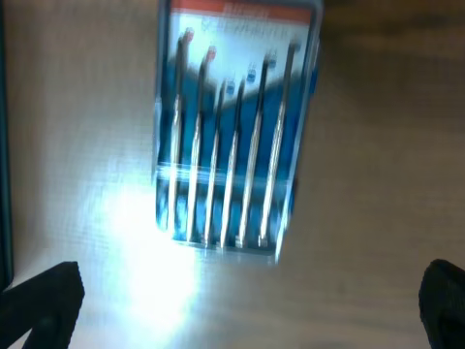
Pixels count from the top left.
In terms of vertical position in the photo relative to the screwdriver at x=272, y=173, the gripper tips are further down.
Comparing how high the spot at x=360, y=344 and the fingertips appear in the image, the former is lower.
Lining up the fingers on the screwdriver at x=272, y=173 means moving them 22mm to the right and 3mm up.
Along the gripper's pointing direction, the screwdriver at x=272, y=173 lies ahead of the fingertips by 78mm.
